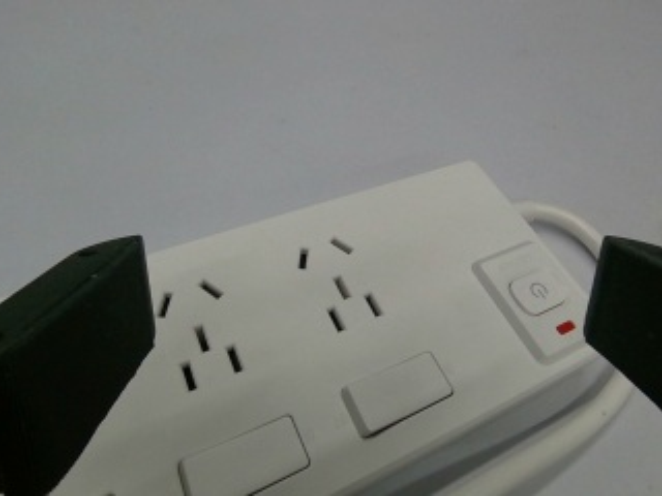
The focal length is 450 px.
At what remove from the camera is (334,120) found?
220 millimetres

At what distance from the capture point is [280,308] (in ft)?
0.440

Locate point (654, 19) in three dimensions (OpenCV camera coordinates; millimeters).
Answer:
(226, -159, 306)

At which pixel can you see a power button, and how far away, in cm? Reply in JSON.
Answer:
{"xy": [534, 290], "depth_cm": 14.4}

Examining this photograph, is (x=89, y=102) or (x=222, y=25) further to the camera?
(x=222, y=25)

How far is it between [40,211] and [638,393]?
0.231 metres

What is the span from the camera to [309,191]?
19.4cm

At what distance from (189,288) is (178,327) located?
13mm

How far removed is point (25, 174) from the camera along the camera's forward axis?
0.184 metres

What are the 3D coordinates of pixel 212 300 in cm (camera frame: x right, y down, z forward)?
(-3.5, 1.6, 13.4)

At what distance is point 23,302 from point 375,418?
0.084m

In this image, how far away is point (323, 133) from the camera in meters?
0.215

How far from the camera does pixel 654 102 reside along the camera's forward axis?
0.254 metres

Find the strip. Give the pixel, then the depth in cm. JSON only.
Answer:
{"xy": [346, 333], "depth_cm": 13.1}

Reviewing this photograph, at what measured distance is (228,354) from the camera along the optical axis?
0.126 metres

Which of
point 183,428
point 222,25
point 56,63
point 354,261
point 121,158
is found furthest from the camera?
point 222,25

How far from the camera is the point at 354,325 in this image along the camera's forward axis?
13.3 cm

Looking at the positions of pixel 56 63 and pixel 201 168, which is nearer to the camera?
pixel 201 168

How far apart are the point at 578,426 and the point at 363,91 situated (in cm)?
17.8
